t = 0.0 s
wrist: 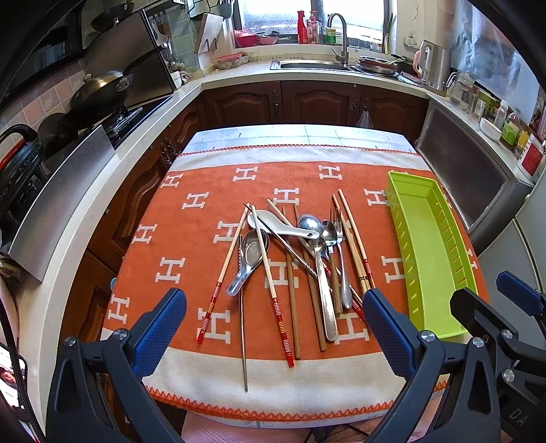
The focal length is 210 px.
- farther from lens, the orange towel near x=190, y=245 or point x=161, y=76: Point x=161, y=76
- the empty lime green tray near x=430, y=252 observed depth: 28 cm
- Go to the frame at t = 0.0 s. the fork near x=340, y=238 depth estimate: 31 cm
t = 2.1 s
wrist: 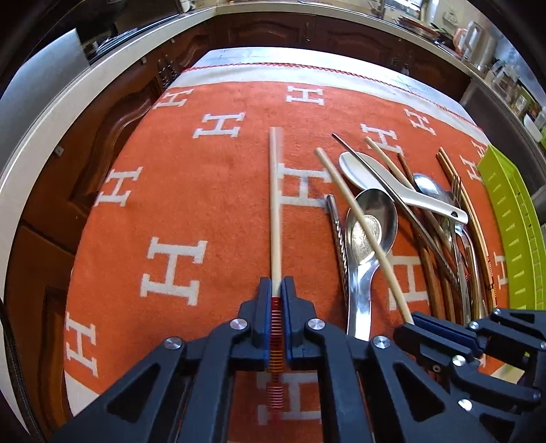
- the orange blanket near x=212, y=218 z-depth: 15 cm
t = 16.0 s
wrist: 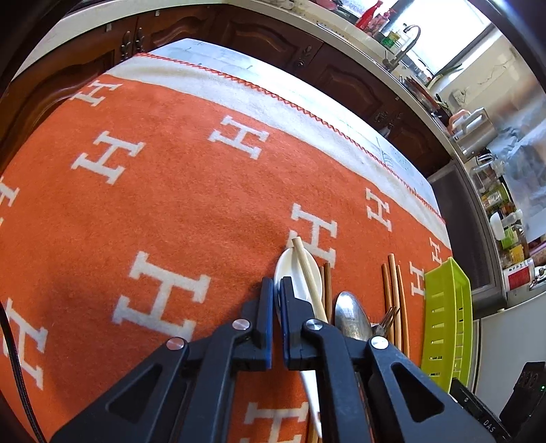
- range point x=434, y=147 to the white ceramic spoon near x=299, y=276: 96 cm
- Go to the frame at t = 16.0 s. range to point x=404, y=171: 34 cm
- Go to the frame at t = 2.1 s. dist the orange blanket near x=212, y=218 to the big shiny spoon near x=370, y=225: 11 cm
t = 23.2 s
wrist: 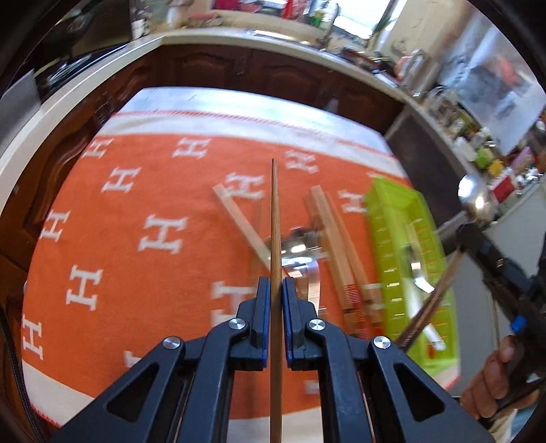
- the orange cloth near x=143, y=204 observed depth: 22 cm
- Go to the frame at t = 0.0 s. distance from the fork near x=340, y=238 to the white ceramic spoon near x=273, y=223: 11 cm
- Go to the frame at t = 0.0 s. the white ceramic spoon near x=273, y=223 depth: 32 cm
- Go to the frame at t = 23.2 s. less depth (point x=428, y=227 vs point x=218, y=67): Point x=428, y=227
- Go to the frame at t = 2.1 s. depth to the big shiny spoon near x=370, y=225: 14 cm
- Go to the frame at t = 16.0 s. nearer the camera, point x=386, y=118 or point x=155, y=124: Point x=155, y=124
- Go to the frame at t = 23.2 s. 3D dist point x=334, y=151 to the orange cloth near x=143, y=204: 34 cm
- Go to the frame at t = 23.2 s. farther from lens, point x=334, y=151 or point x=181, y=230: Point x=334, y=151
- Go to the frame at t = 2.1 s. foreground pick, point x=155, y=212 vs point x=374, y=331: Point x=374, y=331
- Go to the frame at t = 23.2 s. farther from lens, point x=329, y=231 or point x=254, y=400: Point x=329, y=231
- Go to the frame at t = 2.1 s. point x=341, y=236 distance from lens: 14 cm
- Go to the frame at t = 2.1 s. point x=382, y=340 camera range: 7 cm
